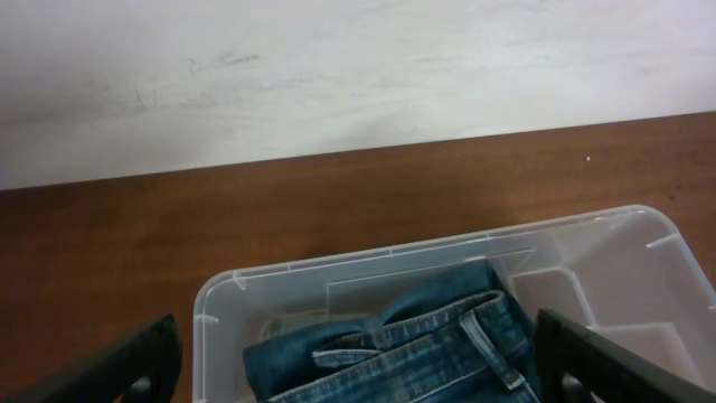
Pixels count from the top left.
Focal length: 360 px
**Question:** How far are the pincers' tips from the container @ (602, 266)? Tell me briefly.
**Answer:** The container @ (602, 266) lies roughly 36.9cm from the fingertips.

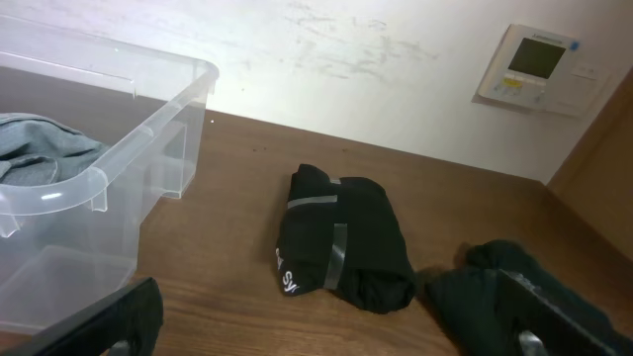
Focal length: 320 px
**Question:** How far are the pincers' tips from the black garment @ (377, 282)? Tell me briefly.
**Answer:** The black garment @ (377, 282) lies roughly 20.8cm from the fingertips.

